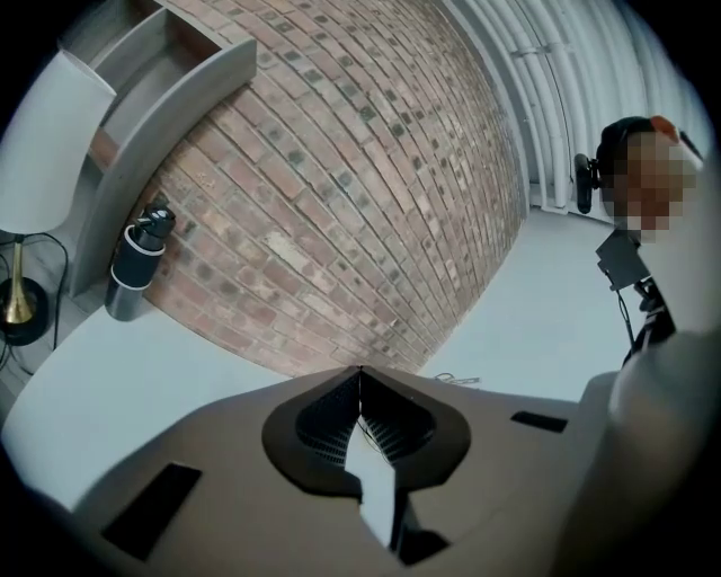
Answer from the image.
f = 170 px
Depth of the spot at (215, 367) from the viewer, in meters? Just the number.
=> 0.329
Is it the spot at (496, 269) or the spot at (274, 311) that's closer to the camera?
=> spot at (274, 311)
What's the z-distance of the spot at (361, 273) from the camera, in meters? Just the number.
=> 0.507
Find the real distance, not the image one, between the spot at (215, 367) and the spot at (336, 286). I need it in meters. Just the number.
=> 0.390
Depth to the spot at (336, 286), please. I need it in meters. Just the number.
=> 0.487
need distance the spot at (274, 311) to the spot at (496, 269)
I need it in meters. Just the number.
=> 1.269
